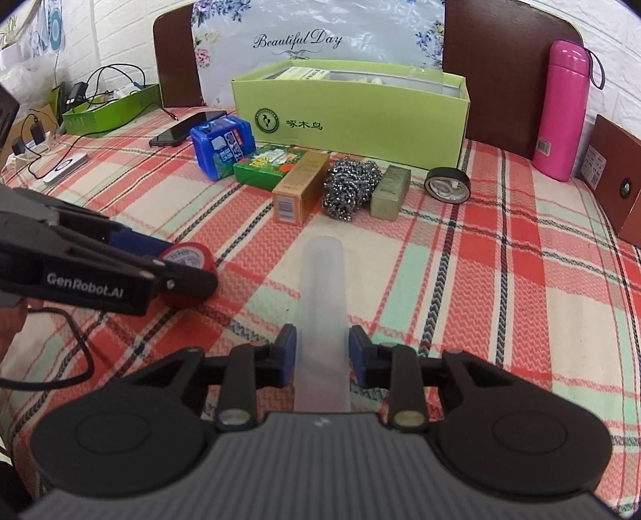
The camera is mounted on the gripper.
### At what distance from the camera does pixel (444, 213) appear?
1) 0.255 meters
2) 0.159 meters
1

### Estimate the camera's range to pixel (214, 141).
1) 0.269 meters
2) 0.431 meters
1

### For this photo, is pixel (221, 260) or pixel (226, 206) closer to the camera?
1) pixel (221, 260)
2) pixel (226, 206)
1

